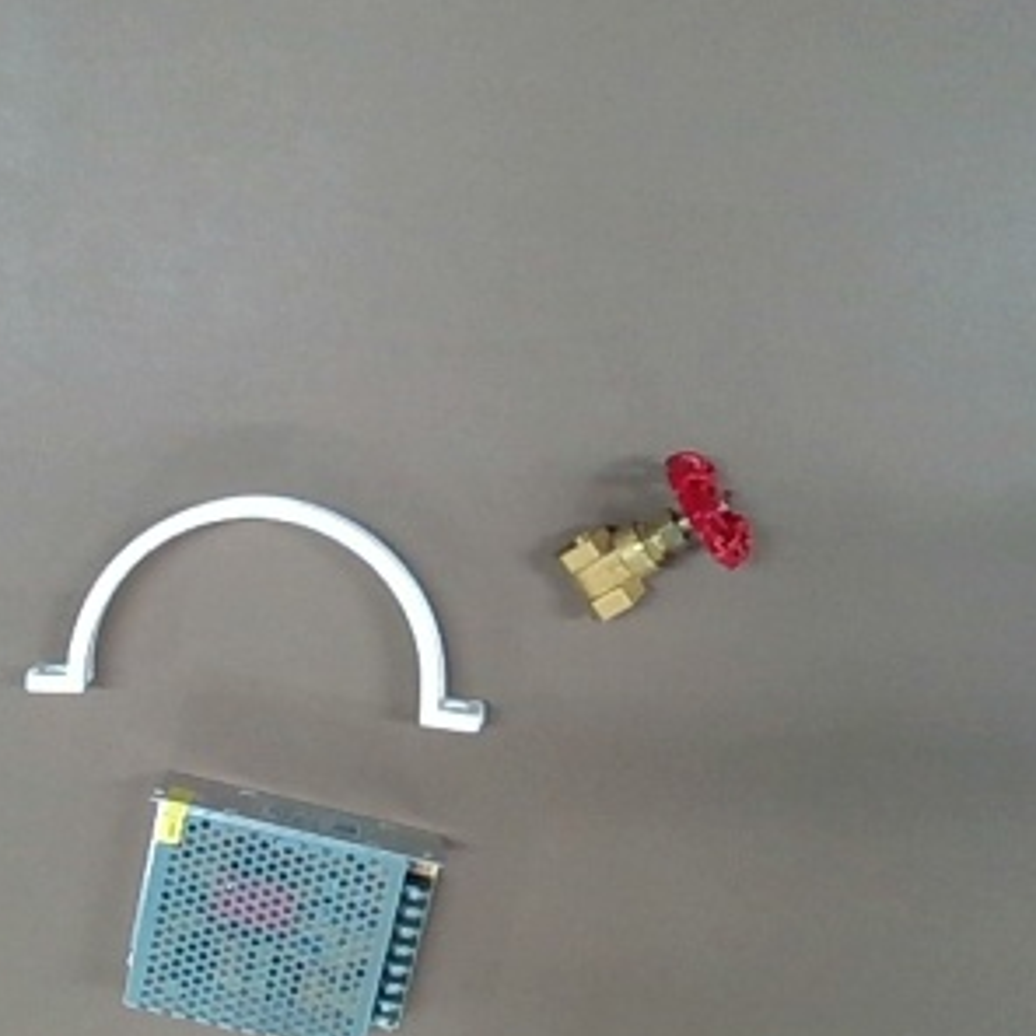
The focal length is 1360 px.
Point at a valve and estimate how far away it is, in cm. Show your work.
Pixel: (610, 561)
Endpoints: (582, 591), (726, 498)
Apparent size = √((726 - 582)² + (591 - 498)²) = 171 px
True size ≈ 6.9 cm
Depth = focal length · true size / apparent size = 1360 · 6.9 / 171 = 54.9 cm
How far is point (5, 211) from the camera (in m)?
0.571
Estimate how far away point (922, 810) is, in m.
0.601
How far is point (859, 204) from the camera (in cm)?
55.1
